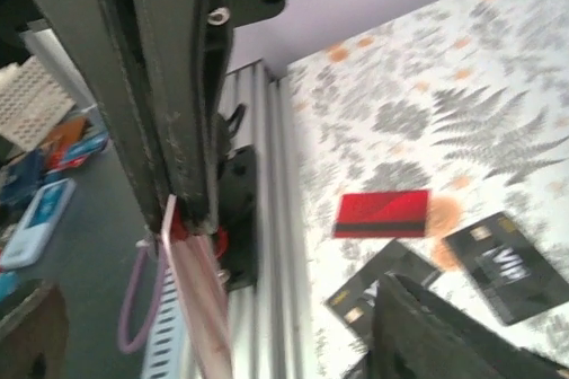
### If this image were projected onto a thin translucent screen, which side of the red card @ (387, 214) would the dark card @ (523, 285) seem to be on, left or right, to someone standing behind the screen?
left

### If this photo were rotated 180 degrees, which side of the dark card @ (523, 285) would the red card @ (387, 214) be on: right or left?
right

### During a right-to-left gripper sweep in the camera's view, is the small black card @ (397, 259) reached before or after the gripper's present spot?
before

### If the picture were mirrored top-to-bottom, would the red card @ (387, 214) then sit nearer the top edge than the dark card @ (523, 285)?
no

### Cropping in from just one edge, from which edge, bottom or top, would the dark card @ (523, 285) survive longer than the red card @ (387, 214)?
top

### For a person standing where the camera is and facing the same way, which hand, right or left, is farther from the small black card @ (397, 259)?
left

